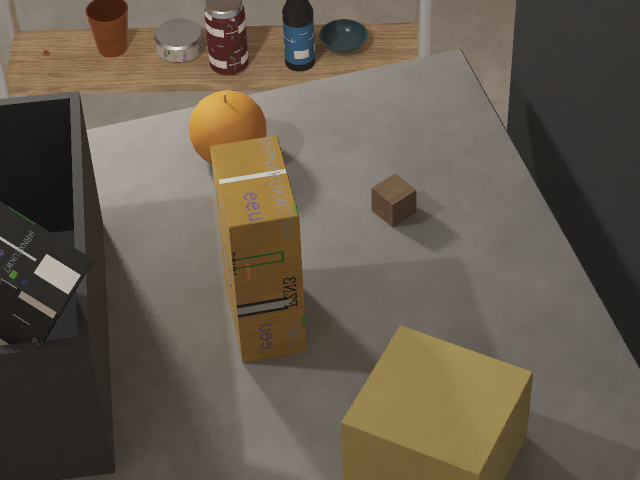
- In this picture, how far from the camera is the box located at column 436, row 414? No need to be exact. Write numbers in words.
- four feet
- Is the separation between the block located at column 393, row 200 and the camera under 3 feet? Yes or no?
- no
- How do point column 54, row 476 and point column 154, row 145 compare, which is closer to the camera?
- point column 54, row 476
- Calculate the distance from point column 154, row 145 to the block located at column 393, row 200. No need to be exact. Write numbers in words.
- one foot
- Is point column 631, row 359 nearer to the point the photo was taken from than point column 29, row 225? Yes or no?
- no
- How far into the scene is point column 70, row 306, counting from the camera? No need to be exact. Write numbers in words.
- five feet
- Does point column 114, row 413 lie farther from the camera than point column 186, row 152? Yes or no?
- no
